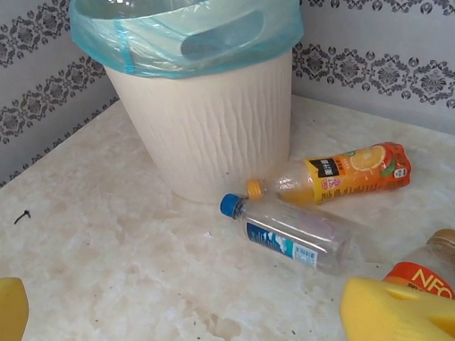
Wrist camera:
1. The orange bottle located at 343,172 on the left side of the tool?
no
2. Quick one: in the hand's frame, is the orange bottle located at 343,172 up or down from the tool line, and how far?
down 5.2 inches
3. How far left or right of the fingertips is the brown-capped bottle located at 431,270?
right 9.4 inches
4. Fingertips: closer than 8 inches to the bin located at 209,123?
no
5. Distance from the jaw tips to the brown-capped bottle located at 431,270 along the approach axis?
7.3 inches
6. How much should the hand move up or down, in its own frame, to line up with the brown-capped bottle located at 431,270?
down 6.5 inches
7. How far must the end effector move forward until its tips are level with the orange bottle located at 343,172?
12.8 inches
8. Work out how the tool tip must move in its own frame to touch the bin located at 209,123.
right 1.3 inches, down 2.5 inches, forward 12.6 inches
